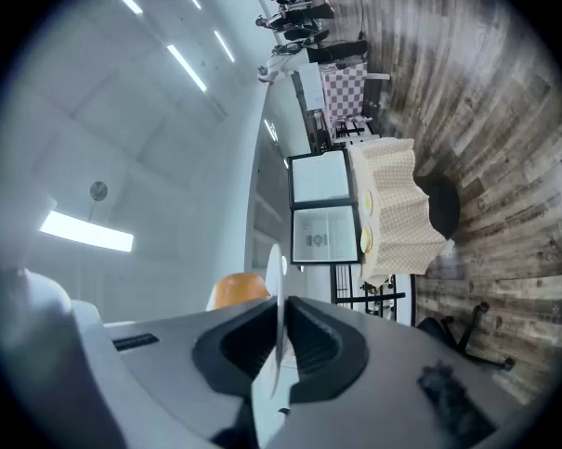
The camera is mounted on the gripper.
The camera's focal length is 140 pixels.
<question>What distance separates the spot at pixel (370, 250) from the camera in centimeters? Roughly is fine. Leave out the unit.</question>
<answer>69</answer>
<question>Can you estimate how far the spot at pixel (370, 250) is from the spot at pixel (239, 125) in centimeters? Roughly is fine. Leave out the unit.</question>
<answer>397</answer>
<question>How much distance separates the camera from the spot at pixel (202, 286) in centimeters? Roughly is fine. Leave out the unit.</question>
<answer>208</answer>
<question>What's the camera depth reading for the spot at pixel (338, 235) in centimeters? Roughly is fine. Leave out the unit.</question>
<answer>107</answer>
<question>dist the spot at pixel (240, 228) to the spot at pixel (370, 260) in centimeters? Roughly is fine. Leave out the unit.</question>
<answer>181</answer>
